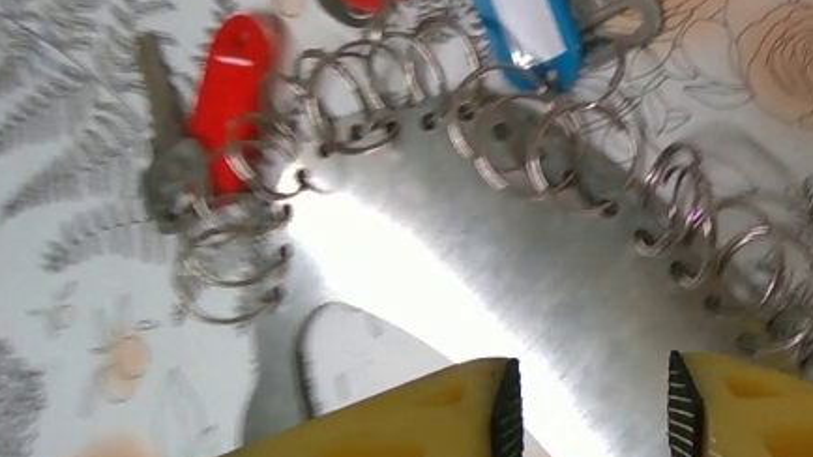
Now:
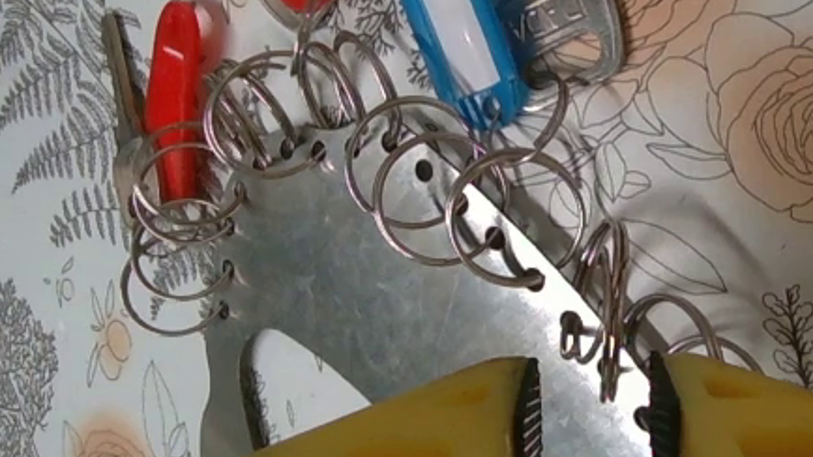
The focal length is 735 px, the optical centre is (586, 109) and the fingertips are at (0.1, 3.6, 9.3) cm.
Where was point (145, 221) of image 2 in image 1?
[188, 221]
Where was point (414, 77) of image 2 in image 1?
[473, 59]
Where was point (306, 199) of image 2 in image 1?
[377, 174]
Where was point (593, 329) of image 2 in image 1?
[662, 240]
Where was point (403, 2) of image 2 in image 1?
out of view
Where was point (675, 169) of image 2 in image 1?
[706, 104]
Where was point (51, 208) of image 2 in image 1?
[48, 235]
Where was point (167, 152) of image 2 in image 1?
[221, 152]
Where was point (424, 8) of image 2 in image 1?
out of view
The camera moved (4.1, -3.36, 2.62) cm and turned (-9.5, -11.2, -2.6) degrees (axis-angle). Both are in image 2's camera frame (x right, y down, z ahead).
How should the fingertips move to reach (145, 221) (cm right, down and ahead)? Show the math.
In image 1: (188, 221)
Lens distortion: small
With the camera's turn undone = (188, 221) rotated by (9.5, 11.2, 2.6) degrees = (359, 81)
Disparity in x = 359 − 145 = 214 px
Pixels from centre = 359 − 586 = -227 px
Depth = (focal length × move right − pixels from centre × move ahead) ÷ disparity = (735 × 4.1 − (-227) × 2.62) ÷ 214 = (3013.5 − (-594.74)) ÷ 214 = 3608.24 ÷ 214 = 16.9 cm
Right of the camera = (x − centre x) × depth ÷ focal length = (145 − 586) × 16.9 ÷ 735 = -10.1 cm
Down from the camera = (y − centre y) × depth ÷ focal length = (221 − 109) × 16.9 ÷ 735 = 2.6 cm
From the fingertips = (right, down, depth) − fingertips = (-10.1, 2.6, 16.9) − (0.1, 3.6, 9.3) = (-10.2, -1.0, 7.6) cm
Between the fingers? no
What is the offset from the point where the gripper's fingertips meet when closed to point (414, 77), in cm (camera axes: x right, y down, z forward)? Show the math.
In image 1: (473, 59)
Lens distortion: small
With the camera's turn undone = (473, 59) rotated by (9.5, 11.2, 2.6) degrees = (622, -67)
Disparity in x = 622 − 414 = 208 px
Pixels from centre = 622 − 586 = 36 px
Depth = (focal length × move right − pixels from centre × move ahead) ÷ disparity = (735 × 4.1 − 36 × 2.62) ÷ 208 = (3013.5 − 94.32) ÷ 208 = 2919.18 ÷ 208 = 14.0 cm
Right of the camera = (x − centre x) × depth ÷ focal length = (414 − 586) × 14.0 ÷ 735 = -3.3 cm
Down from the camera = (y − centre y) × depth ÷ focal length = (77 − 109) × 14.0 ÷ 735 = -0.6 cm
From the fingertips = (right, down, depth) − fingertips = (-3.3, -0.6, 14.0) − (0.1, 3.6, 9.3) = (-3.4, -4.2, 4.7) cm
Between the fingers? no
